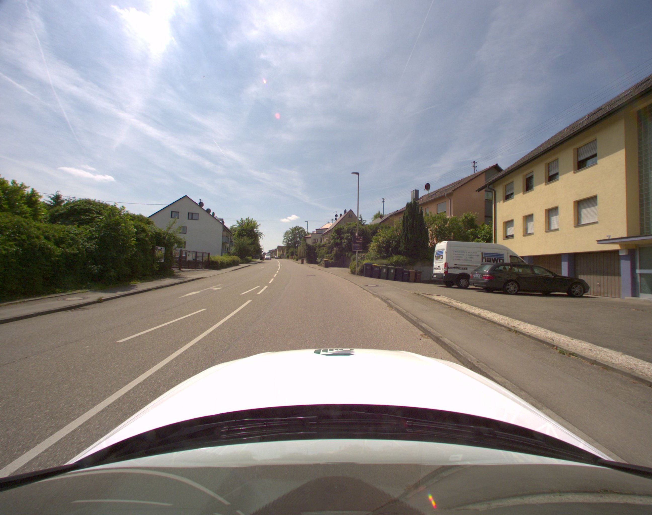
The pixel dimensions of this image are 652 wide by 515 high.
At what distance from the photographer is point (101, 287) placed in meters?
11.0

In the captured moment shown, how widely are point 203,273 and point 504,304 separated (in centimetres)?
2112

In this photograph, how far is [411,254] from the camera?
19.3 m

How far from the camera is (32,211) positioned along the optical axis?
16.2m

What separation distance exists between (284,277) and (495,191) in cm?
1773

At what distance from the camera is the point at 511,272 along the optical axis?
11213 mm

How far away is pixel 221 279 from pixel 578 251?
70.7ft

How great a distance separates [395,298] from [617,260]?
11.1 m

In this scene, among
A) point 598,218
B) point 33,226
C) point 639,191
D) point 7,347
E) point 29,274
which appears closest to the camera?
point 7,347

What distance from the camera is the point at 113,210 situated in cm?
1463

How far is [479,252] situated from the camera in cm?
1397

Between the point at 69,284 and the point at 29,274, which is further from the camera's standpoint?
the point at 69,284

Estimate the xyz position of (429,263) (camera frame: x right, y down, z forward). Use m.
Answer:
(7.76, 0.58, 19.14)

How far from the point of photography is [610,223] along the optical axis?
10.9 meters

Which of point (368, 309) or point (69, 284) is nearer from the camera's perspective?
point (368, 309)

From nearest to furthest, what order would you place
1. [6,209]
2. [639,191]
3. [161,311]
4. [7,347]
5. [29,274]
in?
[7,347] < [161,311] < [29,274] < [639,191] < [6,209]

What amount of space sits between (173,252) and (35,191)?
9.54m

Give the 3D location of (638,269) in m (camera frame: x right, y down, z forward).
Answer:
(12.78, 0.54, 10.13)

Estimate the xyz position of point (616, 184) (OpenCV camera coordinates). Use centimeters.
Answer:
(1254, -308, 1069)

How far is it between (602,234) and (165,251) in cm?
2486

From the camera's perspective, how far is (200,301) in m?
9.15

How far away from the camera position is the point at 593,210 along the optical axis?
11.9 meters

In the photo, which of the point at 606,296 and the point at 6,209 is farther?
the point at 6,209
